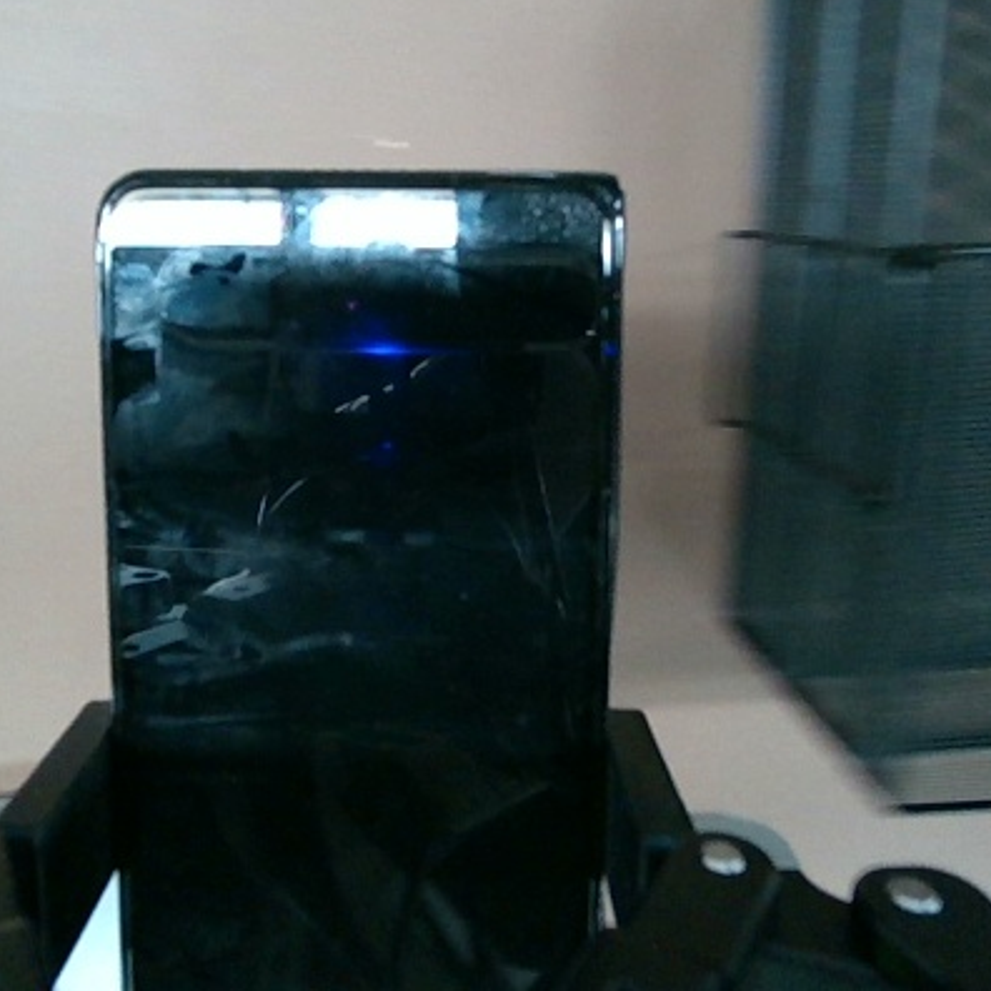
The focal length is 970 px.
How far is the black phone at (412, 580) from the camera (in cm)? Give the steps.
Actual size ≈ 7.3 cm
Endpoints: (111, 580), (611, 580)
Apparent size = 611 − 111 = 500 px
Distance from the camera = focal length × actual size ÷ apparent size = 970 × 7.3 ÷ 500 = 14.2 cm
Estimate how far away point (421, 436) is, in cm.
13.9
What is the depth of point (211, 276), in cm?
13.9
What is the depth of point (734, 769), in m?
0.50
